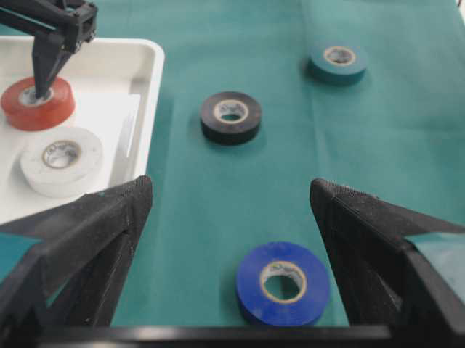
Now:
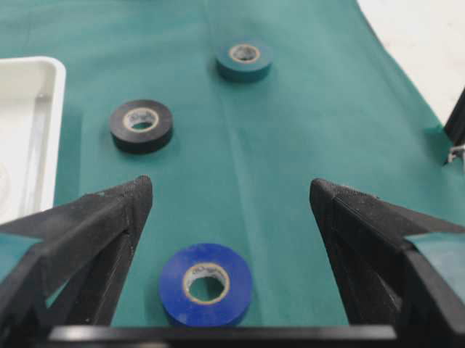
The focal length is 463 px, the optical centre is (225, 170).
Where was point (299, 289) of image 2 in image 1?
hidden
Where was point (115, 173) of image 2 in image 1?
[201, 161]
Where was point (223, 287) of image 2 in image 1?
[299, 288]
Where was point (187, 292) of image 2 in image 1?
[264, 288]
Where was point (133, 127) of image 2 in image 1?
[222, 117]
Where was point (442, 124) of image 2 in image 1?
out of view
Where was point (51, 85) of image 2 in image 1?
[148, 68]
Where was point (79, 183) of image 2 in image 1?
[166, 165]
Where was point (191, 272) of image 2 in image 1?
[268, 269]
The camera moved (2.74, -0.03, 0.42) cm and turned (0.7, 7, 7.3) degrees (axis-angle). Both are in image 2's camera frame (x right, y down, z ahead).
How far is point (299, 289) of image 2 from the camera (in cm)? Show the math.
Same point in image 1: hidden, so can't triangulate
Depth ≈ 38.8 cm
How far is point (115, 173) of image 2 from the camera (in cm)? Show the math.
Same point in image 1: (201, 161)
Lens distortion: small
Without the rotation = (201, 161) rotated by (-0.7, -7, -7.3) degrees = (143, 173)
Shift in x = 143 − 115 = 28 px
Pixels from centre = 143 − 225 = -82 px
Depth = (focal length × move right − pixels from centre × move ahead) / shift = (463 × 2.74 − (-82) × 0.42) / 28 = (1268.62 − (-34.44)) / 28 = 1303.06 / 28 = 46.5 cm
